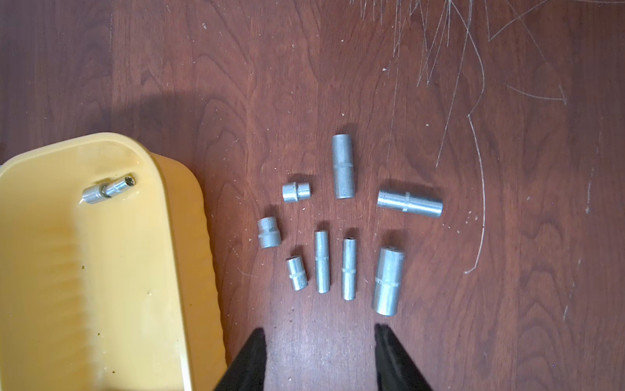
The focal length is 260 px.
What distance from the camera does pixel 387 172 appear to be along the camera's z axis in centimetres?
21.0

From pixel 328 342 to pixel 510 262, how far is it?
0.15 meters

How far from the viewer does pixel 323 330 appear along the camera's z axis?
220 mm

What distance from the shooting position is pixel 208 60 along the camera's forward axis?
24.8cm

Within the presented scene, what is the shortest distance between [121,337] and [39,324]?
0.196 ft

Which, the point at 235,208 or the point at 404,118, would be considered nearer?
the point at 404,118

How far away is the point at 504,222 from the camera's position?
0.624ft

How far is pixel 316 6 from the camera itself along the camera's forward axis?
0.734 feet

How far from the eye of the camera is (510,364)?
0.19 metres

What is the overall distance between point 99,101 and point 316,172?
0.23 m

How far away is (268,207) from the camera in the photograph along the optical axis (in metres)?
0.23

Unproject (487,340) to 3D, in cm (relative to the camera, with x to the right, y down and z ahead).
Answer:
(13.3, 10.2, 19.2)

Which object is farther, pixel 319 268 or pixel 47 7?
pixel 47 7

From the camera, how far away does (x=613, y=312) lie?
174 mm

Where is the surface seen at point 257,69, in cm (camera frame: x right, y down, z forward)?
(-4.8, -10.4, 23.6)

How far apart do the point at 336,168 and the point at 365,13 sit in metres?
0.12

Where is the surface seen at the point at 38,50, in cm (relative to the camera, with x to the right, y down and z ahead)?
(-28.8, -14.2, 29.0)

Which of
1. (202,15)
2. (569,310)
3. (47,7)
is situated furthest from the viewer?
(47,7)

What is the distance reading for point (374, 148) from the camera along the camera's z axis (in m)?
0.21

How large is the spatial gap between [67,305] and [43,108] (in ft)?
0.62

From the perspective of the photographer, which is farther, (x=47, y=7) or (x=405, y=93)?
(x=47, y=7)

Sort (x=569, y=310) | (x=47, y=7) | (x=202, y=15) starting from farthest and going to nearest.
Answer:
(x=47, y=7) > (x=202, y=15) > (x=569, y=310)

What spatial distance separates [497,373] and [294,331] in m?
0.16
